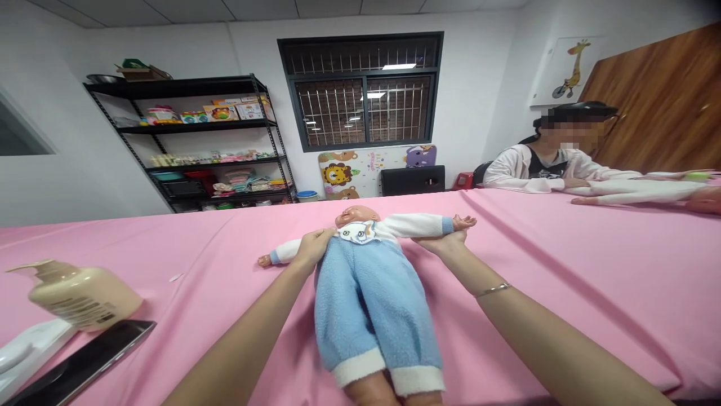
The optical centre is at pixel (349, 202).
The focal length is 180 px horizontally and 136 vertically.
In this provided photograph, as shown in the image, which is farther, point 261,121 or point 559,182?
point 261,121

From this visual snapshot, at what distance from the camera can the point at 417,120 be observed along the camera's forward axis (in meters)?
2.557

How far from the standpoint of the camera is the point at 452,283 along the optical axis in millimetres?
341

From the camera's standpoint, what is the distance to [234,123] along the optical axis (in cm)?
184.8

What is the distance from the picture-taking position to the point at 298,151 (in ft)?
7.225

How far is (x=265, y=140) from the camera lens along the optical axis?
7.149 ft

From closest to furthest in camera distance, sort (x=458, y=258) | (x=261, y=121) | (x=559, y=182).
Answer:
(x=458, y=258) → (x=559, y=182) → (x=261, y=121)

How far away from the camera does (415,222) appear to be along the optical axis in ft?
1.246

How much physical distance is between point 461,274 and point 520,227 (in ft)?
1.385

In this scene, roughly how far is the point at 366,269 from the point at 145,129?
302.7cm

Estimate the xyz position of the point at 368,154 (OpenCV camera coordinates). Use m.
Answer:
(0.247, -0.809, 2.278)

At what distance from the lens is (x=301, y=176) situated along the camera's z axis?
2367mm

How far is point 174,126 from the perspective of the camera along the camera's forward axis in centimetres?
195.3

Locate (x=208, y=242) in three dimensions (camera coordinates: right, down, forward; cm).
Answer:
(-44.0, 16.7, 56.7)

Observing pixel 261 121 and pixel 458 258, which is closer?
pixel 458 258

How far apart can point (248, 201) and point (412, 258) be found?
8.145ft

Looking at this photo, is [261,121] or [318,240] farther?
[261,121]

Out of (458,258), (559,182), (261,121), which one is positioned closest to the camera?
(458,258)

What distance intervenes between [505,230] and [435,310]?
405 millimetres

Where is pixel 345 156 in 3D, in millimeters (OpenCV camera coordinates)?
(-32, -746, 2218)

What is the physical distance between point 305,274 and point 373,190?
221.4cm

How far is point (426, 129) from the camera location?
2344mm

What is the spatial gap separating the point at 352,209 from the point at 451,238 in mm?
248
